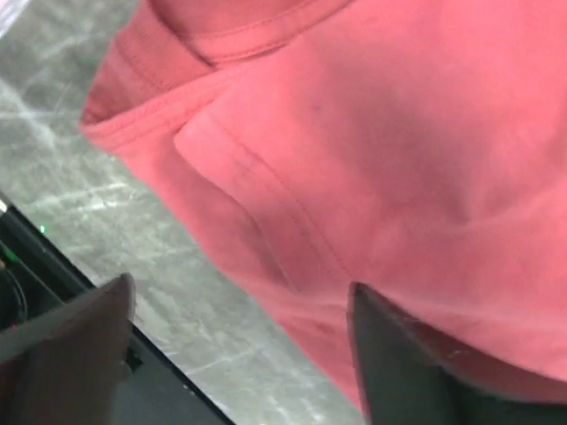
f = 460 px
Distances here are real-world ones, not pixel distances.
The spot at (523, 142) lies at a distance from the spot at (440, 338) of about 96 mm.
In this image, the depth of the spot at (359, 101) is roughly 165 mm.
From the viewpoint of this photo, the spot at (440, 338) is 96 mm away.
